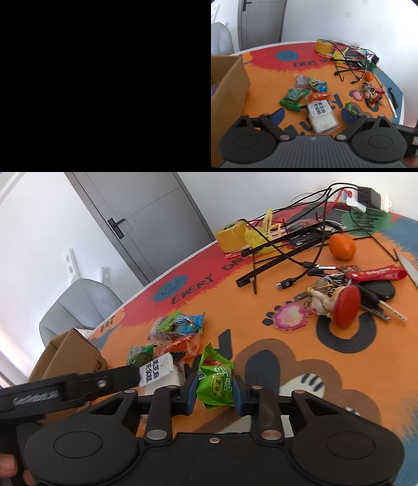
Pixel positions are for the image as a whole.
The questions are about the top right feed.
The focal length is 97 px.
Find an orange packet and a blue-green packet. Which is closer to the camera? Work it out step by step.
Orange packet: at (319, 97), depth ≈ 21.9 cm
Blue-green packet: at (318, 84), depth ≈ 24.8 cm
Depths: 21.9 < 24.8
Answer: orange packet
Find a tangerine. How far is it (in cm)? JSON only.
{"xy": [368, 76], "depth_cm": 36.2}
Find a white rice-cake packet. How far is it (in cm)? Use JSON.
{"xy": [322, 116], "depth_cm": 18.5}
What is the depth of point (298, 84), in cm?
23.6
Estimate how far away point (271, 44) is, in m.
0.416
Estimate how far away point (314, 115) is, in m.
0.178
